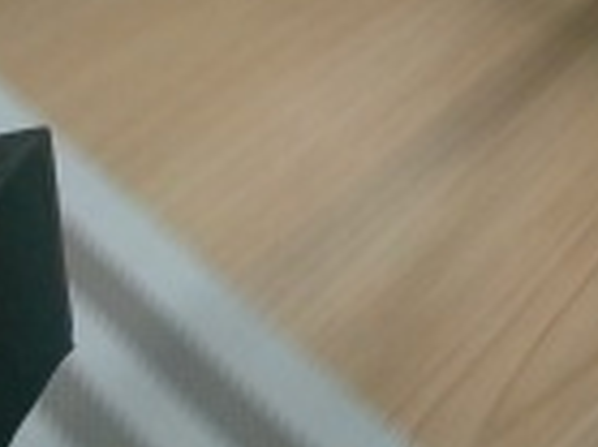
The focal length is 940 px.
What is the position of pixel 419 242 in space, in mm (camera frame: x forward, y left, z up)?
(233, -30, -5)

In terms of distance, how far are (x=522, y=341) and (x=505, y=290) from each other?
0.014 meters

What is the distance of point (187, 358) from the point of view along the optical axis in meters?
0.218

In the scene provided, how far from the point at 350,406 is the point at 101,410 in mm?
54

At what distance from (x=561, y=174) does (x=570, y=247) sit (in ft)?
0.075

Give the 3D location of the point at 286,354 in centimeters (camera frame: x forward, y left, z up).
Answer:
(21.8, 0.2, -2.9)

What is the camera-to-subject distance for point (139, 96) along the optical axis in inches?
10.40

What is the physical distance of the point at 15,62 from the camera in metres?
0.273

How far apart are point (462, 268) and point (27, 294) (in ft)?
0.511

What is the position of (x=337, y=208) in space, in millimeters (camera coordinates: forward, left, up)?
(240, -10, 4)

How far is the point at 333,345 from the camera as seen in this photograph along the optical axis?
21.8 cm

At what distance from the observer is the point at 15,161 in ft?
0.279

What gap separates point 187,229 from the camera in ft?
0.781

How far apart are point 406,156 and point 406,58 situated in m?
0.037

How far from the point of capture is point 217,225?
23.8 centimetres

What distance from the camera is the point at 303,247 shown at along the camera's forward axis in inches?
9.21

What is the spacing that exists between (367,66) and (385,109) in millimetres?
17

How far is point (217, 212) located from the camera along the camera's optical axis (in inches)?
9.48
